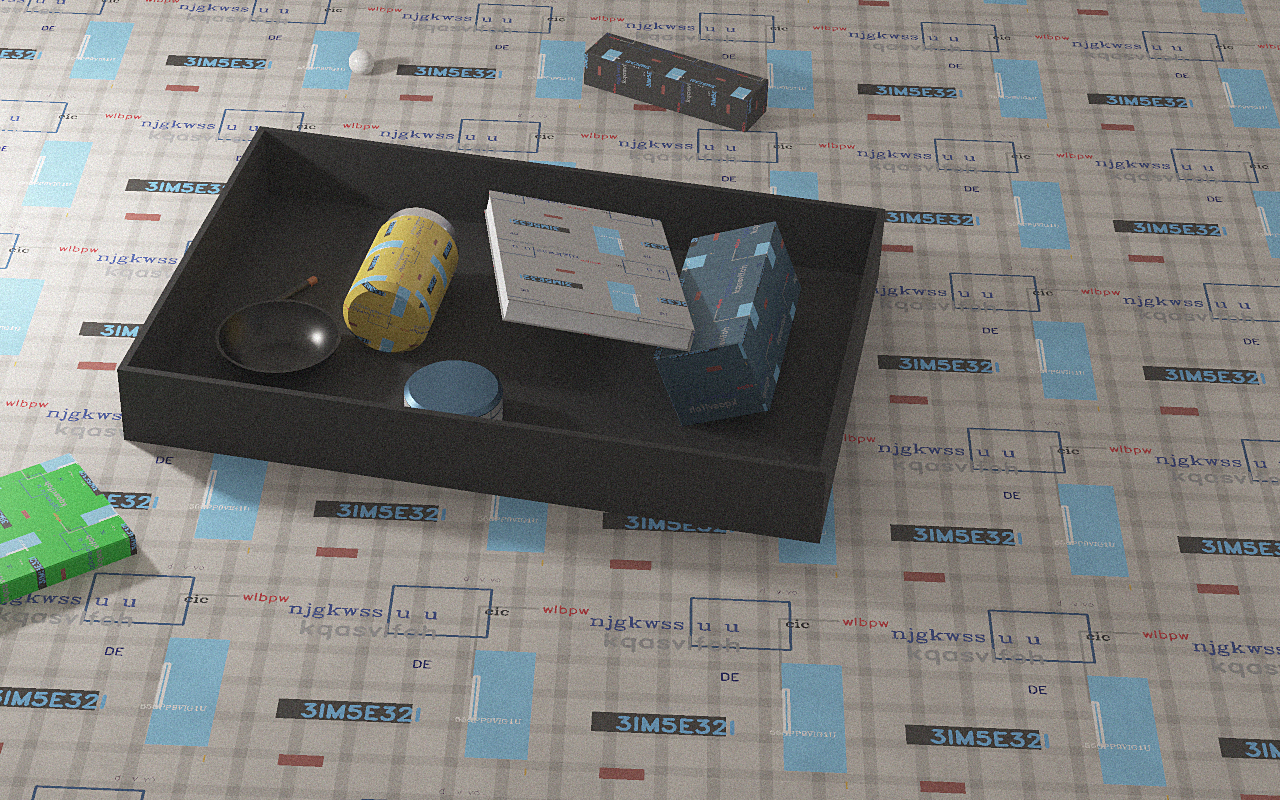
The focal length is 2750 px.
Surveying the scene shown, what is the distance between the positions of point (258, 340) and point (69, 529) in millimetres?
306

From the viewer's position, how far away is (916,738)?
208.9 cm

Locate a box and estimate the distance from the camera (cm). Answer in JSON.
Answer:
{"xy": [732, 325], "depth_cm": 234.4}

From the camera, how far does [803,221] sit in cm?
255.5

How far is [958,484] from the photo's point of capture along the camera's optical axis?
2.337m

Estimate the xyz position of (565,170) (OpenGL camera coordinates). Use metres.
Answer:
(-0.070, 0.215, -2.572)

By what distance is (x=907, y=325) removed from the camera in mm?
2520

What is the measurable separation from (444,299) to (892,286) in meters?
0.418

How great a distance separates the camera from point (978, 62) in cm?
290.7

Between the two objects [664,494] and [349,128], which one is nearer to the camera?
[664,494]

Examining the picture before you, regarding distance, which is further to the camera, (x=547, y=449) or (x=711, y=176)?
(x=711, y=176)

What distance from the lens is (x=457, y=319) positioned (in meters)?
2.499

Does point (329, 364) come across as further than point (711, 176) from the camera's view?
No

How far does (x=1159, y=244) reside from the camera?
2641 millimetres

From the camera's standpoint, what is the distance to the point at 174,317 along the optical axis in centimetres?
241.6

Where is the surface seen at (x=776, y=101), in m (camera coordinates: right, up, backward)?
(0.141, 0.307, -2.830)

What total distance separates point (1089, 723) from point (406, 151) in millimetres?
888

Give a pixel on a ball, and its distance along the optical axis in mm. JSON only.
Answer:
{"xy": [361, 61], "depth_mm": 2826}

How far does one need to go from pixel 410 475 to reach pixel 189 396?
0.196 metres
